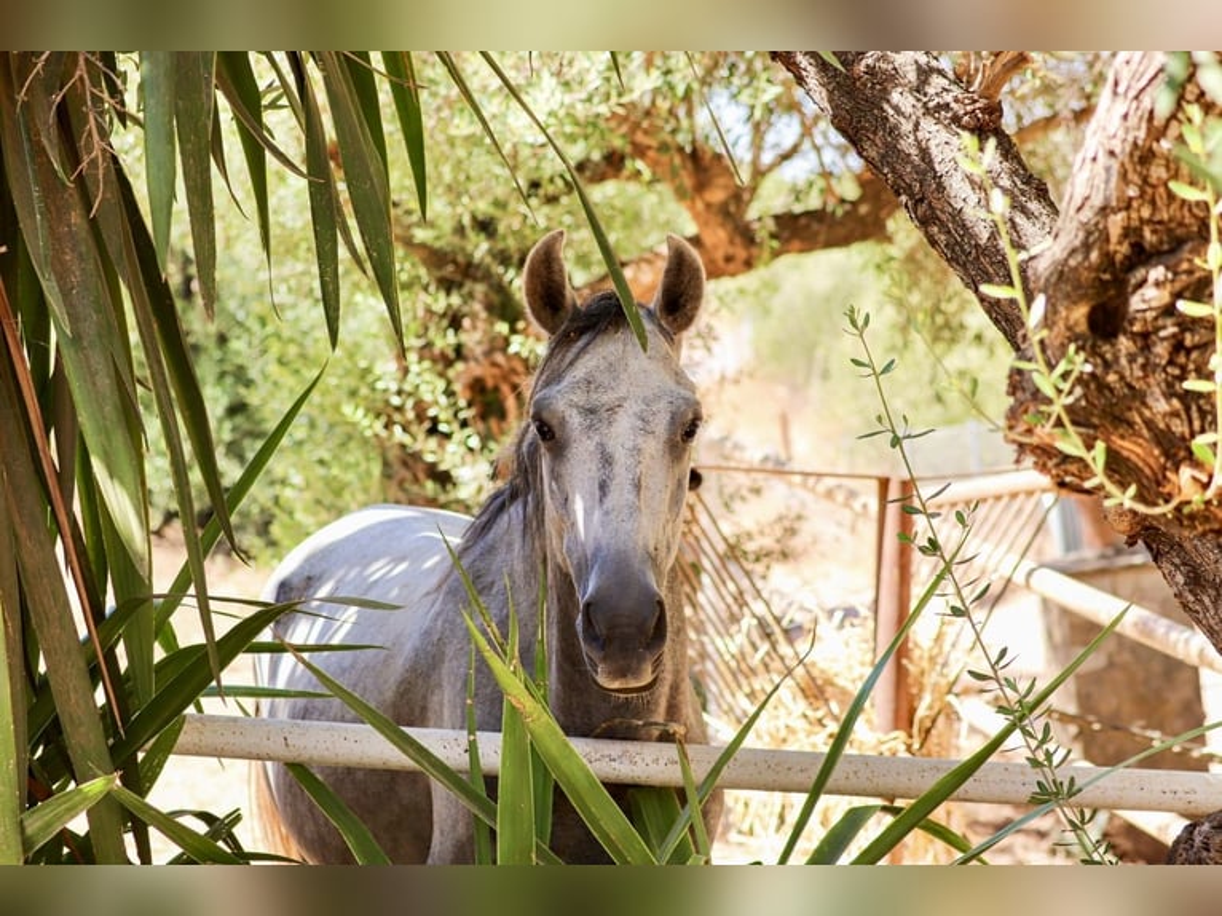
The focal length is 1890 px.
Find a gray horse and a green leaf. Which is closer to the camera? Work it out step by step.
Gray horse: at (512, 552), depth ≈ 321.3 cm
Green leaf: at (860, 707), depth ≈ 234.7 cm
Comparison: 234.7 < 321.3
Closer: green leaf
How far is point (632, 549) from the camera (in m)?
2.67
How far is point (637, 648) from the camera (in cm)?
259.5
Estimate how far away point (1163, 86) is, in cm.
168.1
